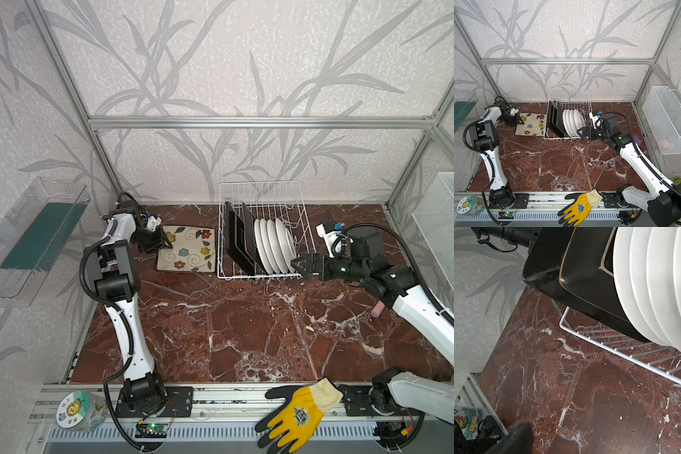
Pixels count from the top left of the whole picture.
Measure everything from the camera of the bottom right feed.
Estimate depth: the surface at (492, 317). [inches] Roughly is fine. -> Its depth is about 31in.
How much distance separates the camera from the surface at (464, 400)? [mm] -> Approximately 788mm.
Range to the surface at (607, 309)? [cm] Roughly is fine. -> Depth: 24cm.
